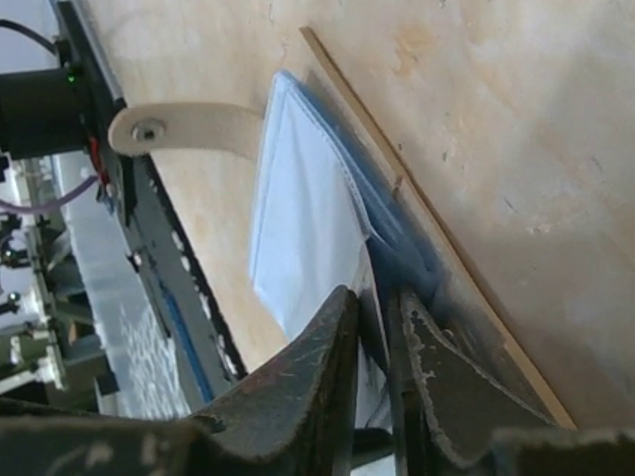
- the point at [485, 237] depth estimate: 124 mm
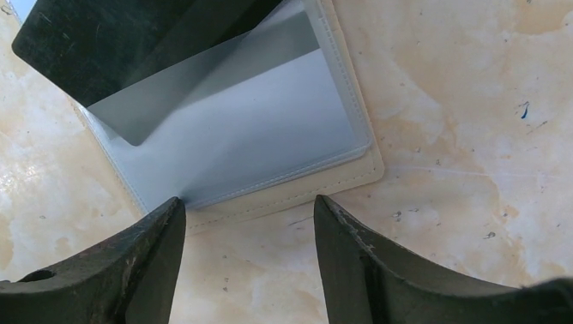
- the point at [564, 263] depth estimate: 171 mm
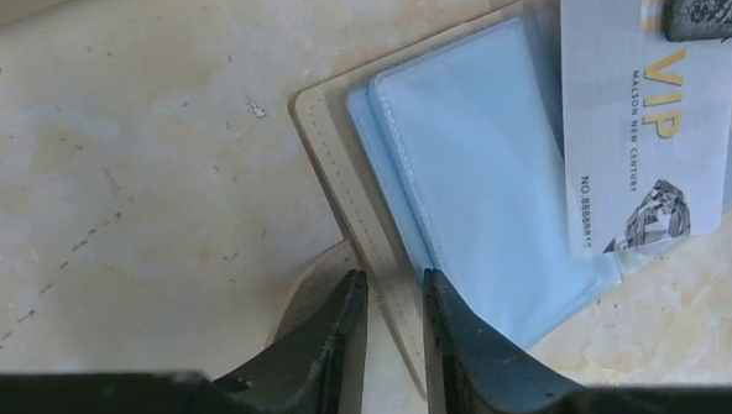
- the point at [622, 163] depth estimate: 165 mm
